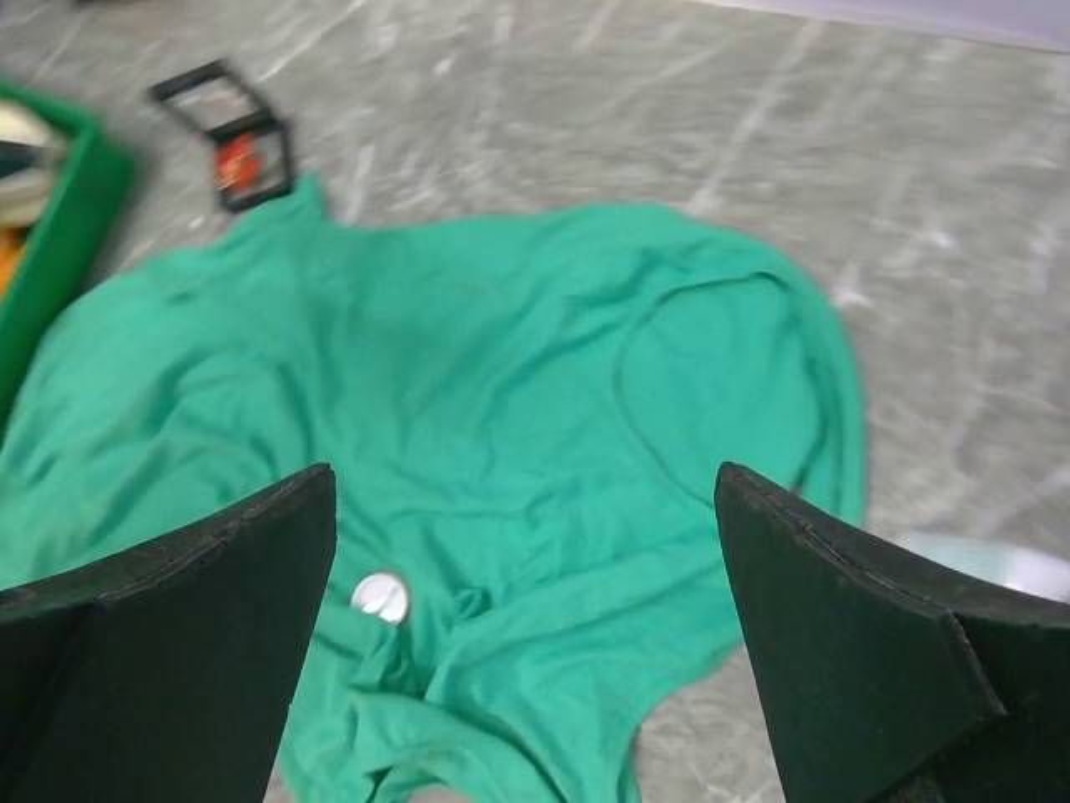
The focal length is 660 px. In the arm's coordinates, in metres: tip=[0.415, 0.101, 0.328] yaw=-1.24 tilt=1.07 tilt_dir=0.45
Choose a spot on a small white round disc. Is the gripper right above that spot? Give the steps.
Small white round disc: at (380, 594)
Where the gripper would land: (646, 505)
Error right in the picture ≈ -0.192 m
Error up in the picture ≈ -0.064 m
Picture right, in the arm's axes = (cos(yaw), sin(yaw)) = (cos(-1.24), sin(-1.24)) = (0.325, -0.946)
Picture up, in the arm's axes = (-sin(yaw), cos(yaw)) = (0.946, 0.325)
Move = error right * picture right + error up * picture up = -0.192 * (0.325, -0.946) + (-0.064) * (0.946, 0.325) = (-0.123, 0.161) m
New position = tip + move = (0.415, 0.101) + (-0.123, 0.161) = (0.292, 0.262) m
Distance to move = sqrt((-0.123)^2 + 0.161^2) = 0.203 m
Lined up (within 0.02 m)? 0.203 >= 0.02, so no
